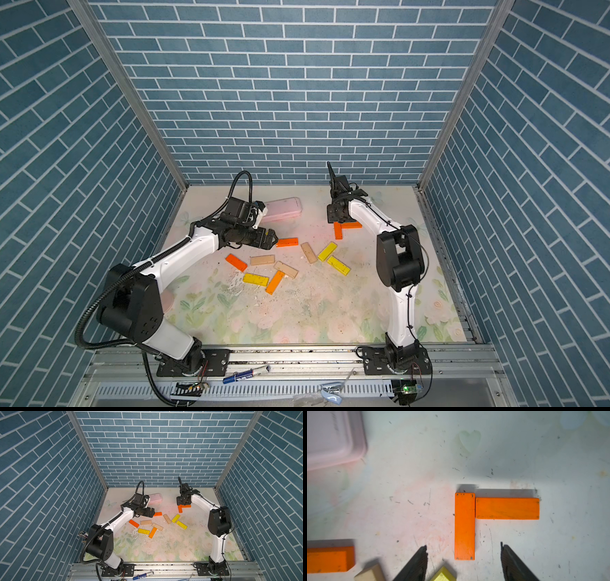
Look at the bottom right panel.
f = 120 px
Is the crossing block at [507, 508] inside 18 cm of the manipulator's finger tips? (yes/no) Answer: Yes.
